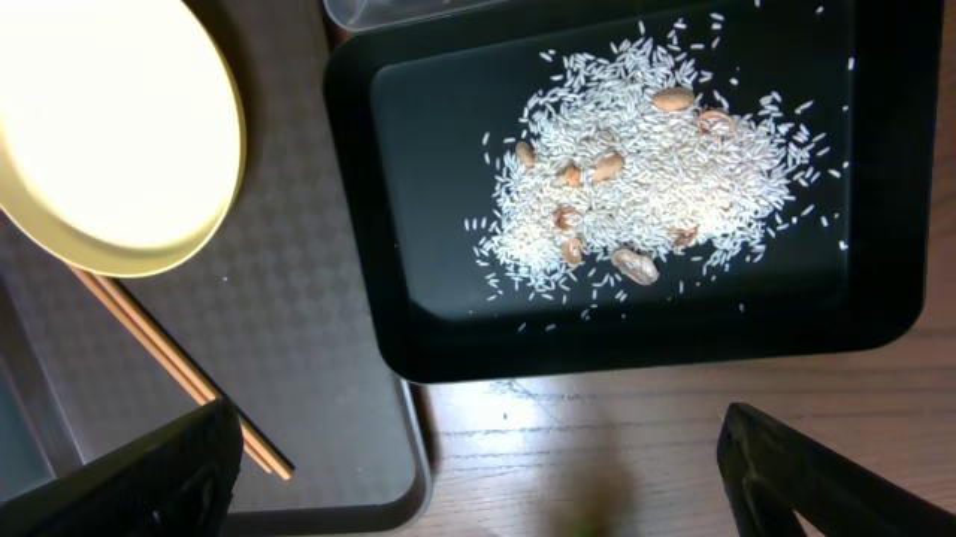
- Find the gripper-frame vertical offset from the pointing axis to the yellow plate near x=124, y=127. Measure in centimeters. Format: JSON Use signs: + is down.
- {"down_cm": -2.6}
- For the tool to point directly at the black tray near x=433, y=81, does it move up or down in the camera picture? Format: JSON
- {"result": "up"}
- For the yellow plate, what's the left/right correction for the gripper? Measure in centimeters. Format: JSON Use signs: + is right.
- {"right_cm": -21.9}
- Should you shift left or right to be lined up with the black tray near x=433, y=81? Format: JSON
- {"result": "left"}
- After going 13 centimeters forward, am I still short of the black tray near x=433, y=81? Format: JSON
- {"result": true}
